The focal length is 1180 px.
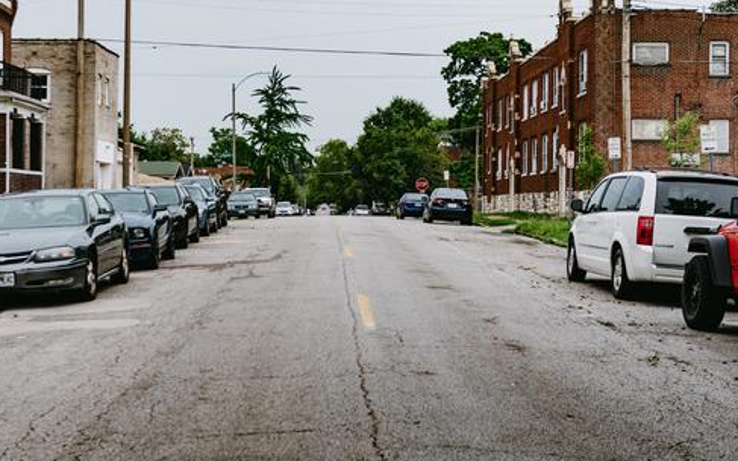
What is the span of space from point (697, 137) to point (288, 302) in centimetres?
2190

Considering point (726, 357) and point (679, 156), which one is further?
point (679, 156)

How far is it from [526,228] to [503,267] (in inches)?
610

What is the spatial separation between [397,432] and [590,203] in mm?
11275

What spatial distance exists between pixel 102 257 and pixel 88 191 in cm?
145

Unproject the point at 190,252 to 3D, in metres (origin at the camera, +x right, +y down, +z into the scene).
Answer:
(-3.99, 0.49, 26.25)

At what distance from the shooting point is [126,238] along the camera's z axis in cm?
1873

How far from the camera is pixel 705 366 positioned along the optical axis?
1047cm

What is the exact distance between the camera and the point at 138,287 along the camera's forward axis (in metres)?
17.8

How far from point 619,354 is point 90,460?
5.84 metres

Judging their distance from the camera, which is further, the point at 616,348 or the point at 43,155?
the point at 43,155

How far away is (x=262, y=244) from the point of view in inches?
1126

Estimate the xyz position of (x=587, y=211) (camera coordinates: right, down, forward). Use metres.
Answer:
(3.31, -0.29, 18.07)

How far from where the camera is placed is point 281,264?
2164 centimetres

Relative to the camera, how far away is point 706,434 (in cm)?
759

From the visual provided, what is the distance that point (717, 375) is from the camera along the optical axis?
393 inches

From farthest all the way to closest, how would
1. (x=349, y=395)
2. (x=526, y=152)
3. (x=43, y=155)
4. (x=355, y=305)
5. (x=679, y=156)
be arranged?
1. (x=526, y=152)
2. (x=43, y=155)
3. (x=679, y=156)
4. (x=355, y=305)
5. (x=349, y=395)

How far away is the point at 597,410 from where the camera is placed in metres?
8.30

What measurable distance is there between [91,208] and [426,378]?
8.99 metres

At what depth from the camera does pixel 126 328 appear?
41.4 feet

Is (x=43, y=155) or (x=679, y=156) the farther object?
(x=43, y=155)

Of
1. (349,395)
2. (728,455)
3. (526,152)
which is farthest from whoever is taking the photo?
(526,152)

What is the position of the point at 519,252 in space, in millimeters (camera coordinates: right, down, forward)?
(3339, 484, 26504)
